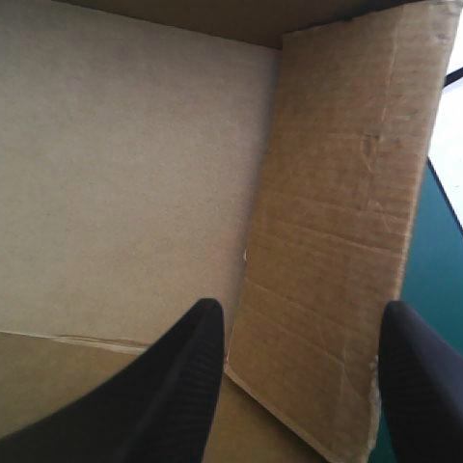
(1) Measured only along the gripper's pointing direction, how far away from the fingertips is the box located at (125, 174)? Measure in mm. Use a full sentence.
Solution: In the pointing direction, the distance still to close between the jaws and the box located at (125, 174) is 154 mm.
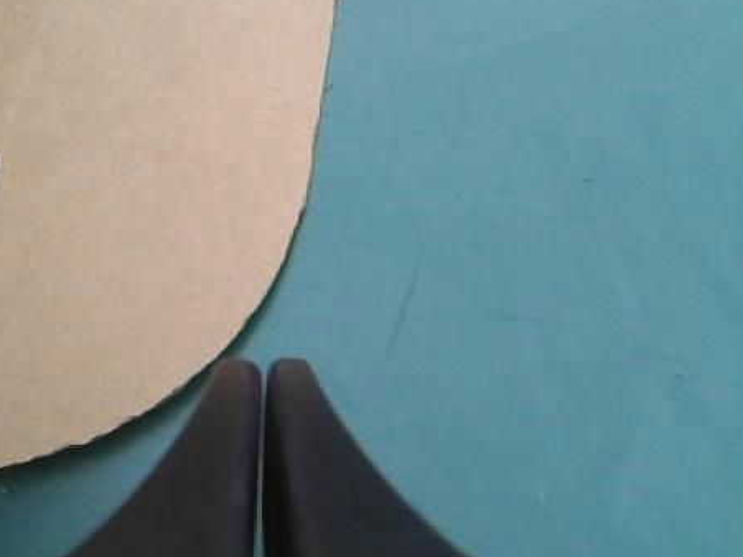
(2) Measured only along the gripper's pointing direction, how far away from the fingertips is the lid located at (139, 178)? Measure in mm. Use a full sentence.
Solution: In the pointing direction, the distance still to close between the jaws and the lid located at (139, 178) is 136 mm.
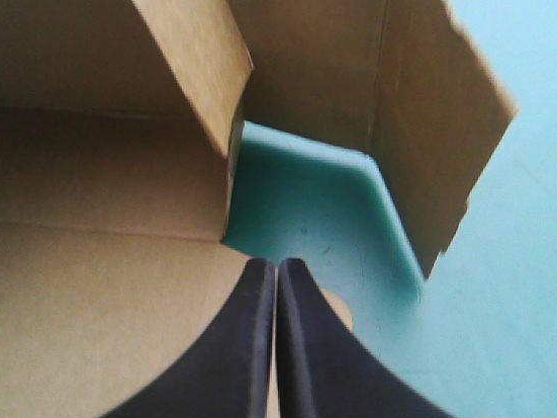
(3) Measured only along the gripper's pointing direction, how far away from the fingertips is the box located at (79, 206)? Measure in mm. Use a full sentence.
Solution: In the pointing direction, the distance still to close between the jaws and the box located at (79, 206) is 241 mm.
